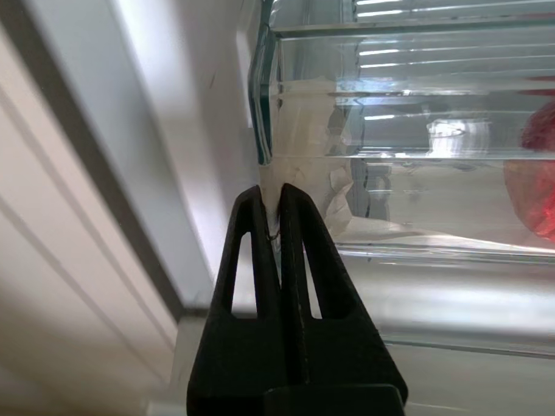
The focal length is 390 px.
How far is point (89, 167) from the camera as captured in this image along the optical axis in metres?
0.216

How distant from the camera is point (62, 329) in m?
0.463

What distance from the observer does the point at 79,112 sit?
0.186 meters

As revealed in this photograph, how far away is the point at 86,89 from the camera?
17.6 cm

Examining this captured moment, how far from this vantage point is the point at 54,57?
6.52 inches
